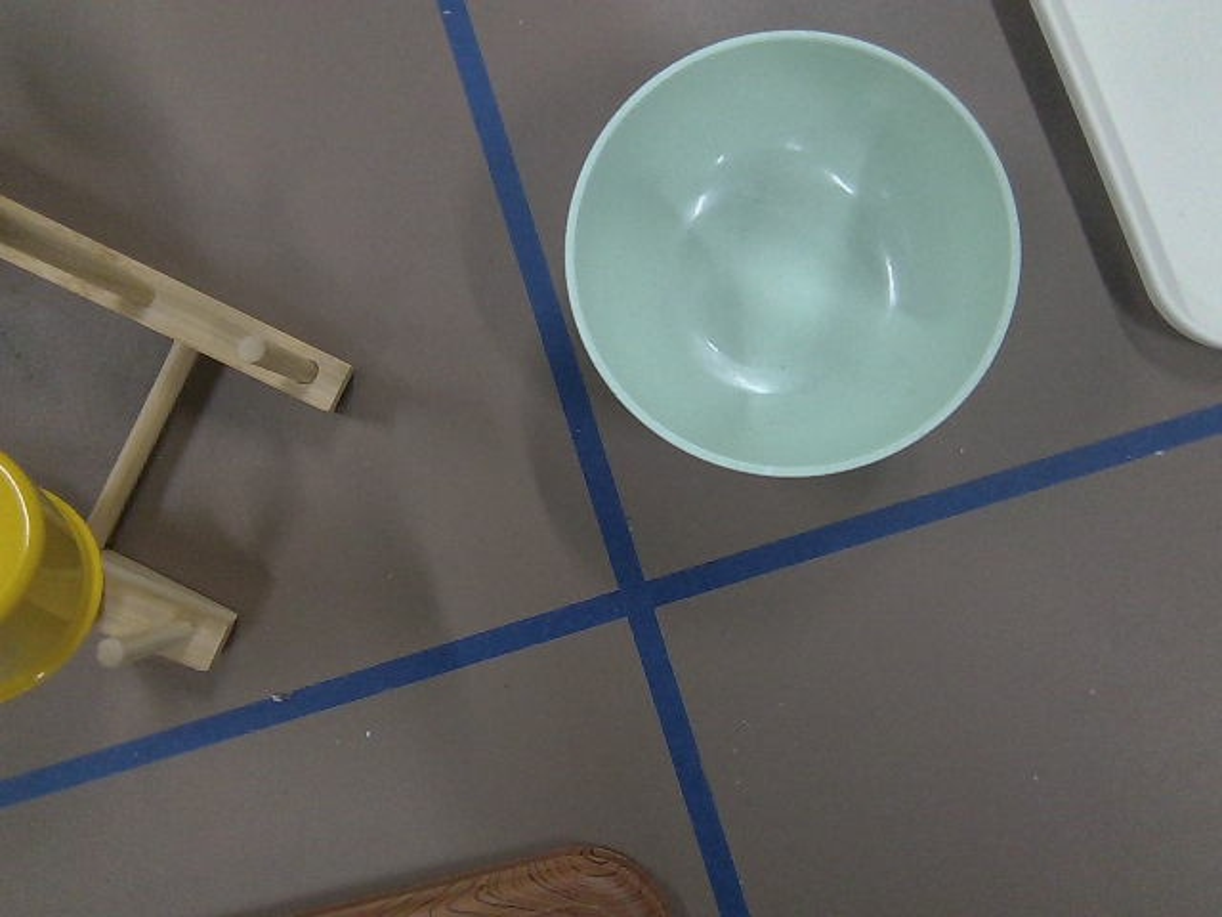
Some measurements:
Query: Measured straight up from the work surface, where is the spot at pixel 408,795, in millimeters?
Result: 0 millimeters
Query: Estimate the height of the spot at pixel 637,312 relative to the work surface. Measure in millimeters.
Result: 28 millimeters
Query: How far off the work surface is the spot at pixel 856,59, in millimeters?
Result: 57 millimeters
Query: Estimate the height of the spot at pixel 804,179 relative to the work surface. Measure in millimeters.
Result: 18 millimeters
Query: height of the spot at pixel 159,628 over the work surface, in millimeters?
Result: 30 millimeters
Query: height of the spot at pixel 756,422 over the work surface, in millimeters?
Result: 22 millimeters
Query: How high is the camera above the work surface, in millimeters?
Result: 321 millimeters
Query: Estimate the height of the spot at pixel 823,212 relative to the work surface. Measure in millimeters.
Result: 16 millimeters
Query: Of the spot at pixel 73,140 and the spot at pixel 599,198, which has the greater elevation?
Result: the spot at pixel 599,198
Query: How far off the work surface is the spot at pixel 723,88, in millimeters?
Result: 46 millimeters
